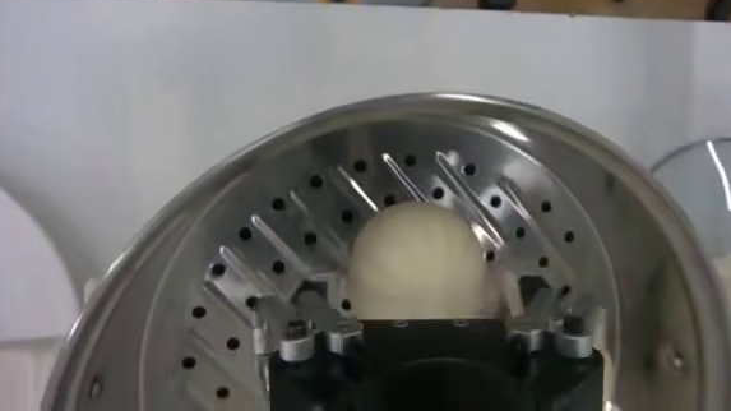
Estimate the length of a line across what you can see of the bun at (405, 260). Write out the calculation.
Real size ≈ 7.8 cm
Edge pixels: (349, 262), (484, 259)
Size in pixels = sqrt((484 - 349)^2 + (262 - 259)^2) = 135 px
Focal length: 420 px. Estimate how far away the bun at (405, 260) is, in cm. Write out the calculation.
Distance = focal length * real size / size in pixels = 420 * 7.8 / 135 = 24.3 cm
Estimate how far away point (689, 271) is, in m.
0.20
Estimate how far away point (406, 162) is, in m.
0.23
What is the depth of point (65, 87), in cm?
32.0
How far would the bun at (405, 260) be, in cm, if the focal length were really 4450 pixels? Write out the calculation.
Distance = focal length * real size / size in pixels = 4450 * 7.8 / 135 = 257.1 cm
